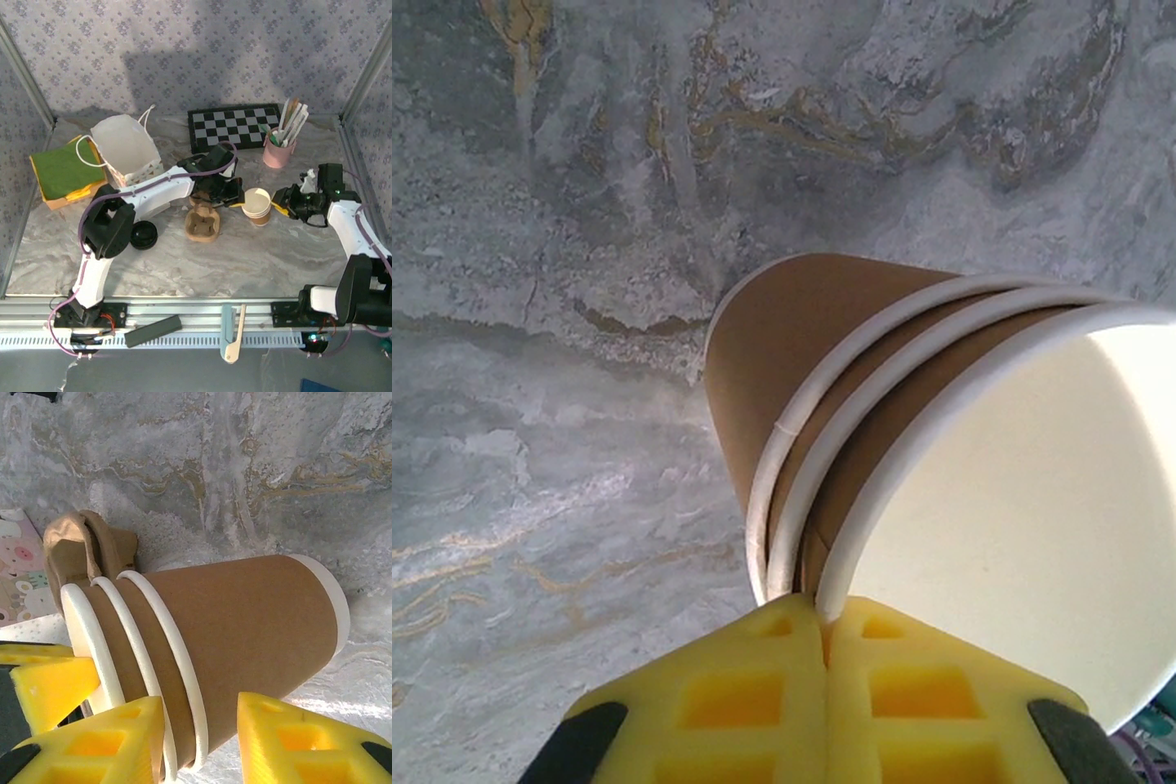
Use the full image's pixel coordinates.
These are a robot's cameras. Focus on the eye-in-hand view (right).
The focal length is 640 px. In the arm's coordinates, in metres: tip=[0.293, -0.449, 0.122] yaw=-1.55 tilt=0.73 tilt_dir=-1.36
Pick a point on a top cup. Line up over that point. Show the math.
Top cup: at (1051, 474)
Going straight down, the gripper lands at: (564, 436)
Gap right in the image ≈ 0.064 m
Gap up in the image ≈ 0.004 m
Image right, in the arm's axes = (cos(yaw), sin(yaw)) = (cos(-1.55), sin(-1.55)) = (0.021, -1.000)
Image up, in the arm's axes = (-sin(yaw), cos(yaw)) = (1.000, 0.021)
Move = gap right × image right + gap up × image up = 0.064 × (0.021, -1.000) + 0.004 × (1.000, 0.021) = (0.005, -0.064) m
Goal = tip + move = (0.293, -0.449) + (0.005, -0.064) = (0.298, -0.513) m
Length of the move = √(0.005² + (-0.064)²) = 0.064 m
Lined up to begin with (within 0.02 m)? 0.064 ≥ 0.02, so no
